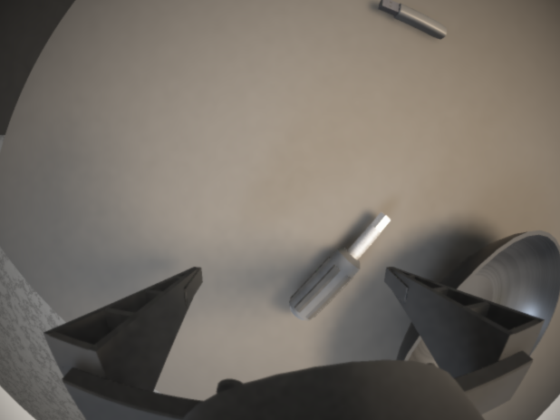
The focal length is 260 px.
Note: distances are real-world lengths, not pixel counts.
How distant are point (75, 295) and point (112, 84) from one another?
0.172 metres

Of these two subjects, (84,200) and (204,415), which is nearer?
(204,415)

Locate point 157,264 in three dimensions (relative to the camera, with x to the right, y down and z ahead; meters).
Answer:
(-0.083, 0.037, 0.159)

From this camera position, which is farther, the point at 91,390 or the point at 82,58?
the point at 82,58

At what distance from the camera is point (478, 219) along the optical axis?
15.8 centimetres

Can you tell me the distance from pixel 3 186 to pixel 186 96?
210 mm

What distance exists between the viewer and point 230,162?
14.7 centimetres

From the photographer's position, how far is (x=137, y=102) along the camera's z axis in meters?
0.136

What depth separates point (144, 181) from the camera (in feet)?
0.483

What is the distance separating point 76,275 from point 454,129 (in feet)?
1.007

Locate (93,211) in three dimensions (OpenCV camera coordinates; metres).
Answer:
(-0.132, 0.001, 0.150)

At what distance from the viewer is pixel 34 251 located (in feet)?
0.509

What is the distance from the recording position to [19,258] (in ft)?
0.514

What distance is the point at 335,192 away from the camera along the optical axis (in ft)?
0.498

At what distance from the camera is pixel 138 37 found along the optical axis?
0.126 meters

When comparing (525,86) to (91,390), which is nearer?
(91,390)

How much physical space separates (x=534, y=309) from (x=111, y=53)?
0.406 metres
